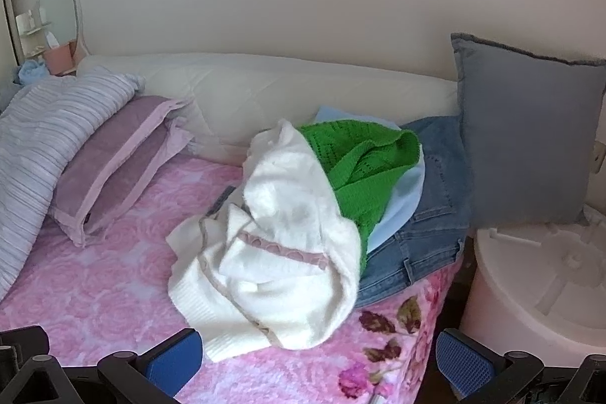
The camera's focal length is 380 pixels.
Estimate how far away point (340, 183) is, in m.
0.593
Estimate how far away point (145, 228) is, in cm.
85.4
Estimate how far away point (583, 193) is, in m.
0.725
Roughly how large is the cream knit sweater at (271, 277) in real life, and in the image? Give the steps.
True size ≈ 28.0 cm
Endpoints: (227, 199), (311, 347)
Size in pixels = √((311 − 227)² + (347 − 199)²) = 170 px
